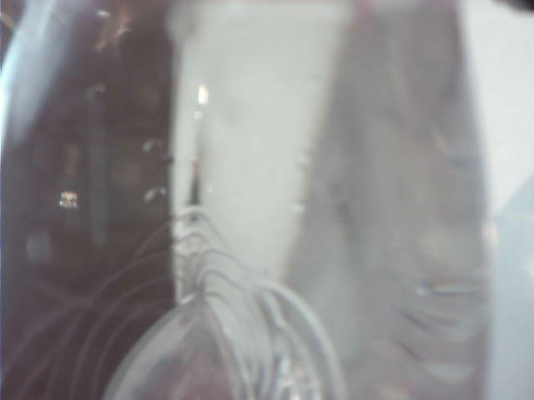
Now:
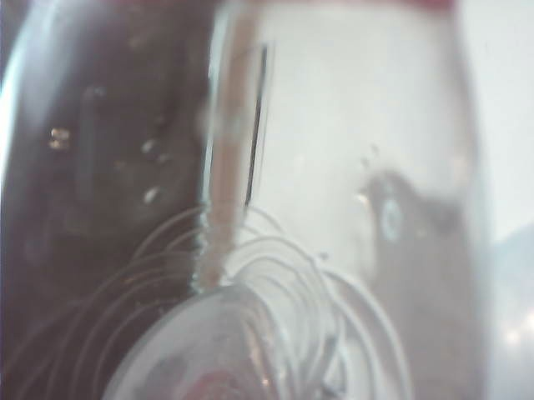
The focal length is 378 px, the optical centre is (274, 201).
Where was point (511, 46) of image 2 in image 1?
out of view
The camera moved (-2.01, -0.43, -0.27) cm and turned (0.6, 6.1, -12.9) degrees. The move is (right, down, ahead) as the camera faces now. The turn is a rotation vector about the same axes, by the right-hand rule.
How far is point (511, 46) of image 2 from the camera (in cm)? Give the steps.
In image 1: out of view, so can't triangulate
Depth ≈ 15.7 cm
